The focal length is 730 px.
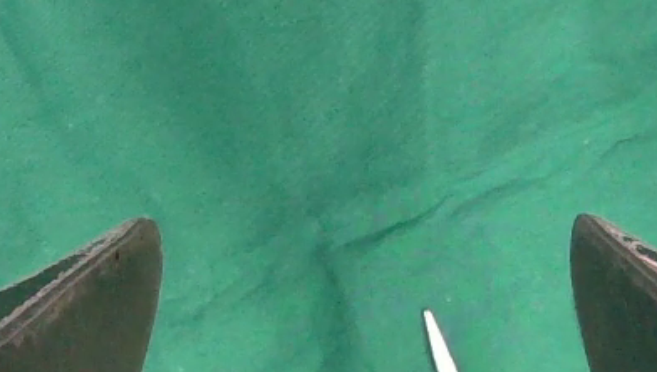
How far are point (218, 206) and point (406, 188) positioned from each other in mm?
78

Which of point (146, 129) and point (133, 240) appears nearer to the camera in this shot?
point (133, 240)

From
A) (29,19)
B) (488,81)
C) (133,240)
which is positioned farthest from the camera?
(488,81)

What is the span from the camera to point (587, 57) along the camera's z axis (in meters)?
0.304

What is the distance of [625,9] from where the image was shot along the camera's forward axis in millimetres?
301

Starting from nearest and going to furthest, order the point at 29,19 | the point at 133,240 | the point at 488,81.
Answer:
the point at 133,240 → the point at 29,19 → the point at 488,81

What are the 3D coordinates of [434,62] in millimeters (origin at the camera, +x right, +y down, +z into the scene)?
(45, -51, 297)

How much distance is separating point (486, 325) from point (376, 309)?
52mm

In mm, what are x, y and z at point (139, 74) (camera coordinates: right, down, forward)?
(-73, -44, 285)

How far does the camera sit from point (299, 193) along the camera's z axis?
0.989 feet

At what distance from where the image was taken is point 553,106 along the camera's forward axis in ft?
1.005

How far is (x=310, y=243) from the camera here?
1.005 ft

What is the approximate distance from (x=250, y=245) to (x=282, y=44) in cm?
8.3

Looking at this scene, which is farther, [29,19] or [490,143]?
[490,143]

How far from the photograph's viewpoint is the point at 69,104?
0.933ft

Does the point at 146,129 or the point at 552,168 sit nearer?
the point at 146,129

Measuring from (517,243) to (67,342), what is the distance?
24.3cm

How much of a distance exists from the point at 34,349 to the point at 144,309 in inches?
1.80

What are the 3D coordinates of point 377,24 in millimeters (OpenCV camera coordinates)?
(21, -66, 291)

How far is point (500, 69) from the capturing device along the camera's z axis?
0.985 feet

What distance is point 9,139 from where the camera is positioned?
0.284m

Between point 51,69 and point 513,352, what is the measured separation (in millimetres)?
230

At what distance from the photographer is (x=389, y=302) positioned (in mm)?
316
